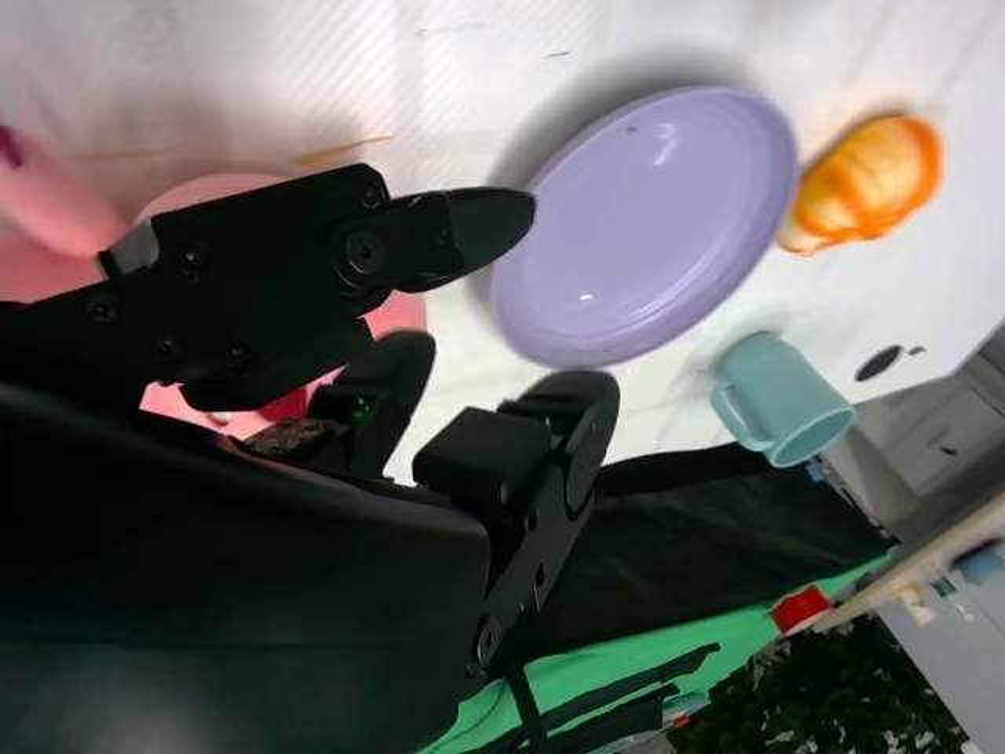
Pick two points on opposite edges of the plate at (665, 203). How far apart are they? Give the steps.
Real size ~ 18.8 cm
Edge pixels: (518, 349), (766, 100)
Size in the image = sqrt((766 - 518)**2 + (349 - 100)**2) = 351 px
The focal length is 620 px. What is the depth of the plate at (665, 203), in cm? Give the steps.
Depth = focal length * real size / size in the image = 620 * 18.8 / 351 = 33.2 cm
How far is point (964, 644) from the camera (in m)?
2.307
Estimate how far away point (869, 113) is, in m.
0.376
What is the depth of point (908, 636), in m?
2.499
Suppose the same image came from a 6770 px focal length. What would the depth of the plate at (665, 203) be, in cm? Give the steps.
Depth = focal length * real size / size in the image = 6770 * 18.8 / 351 = 362.6 cm
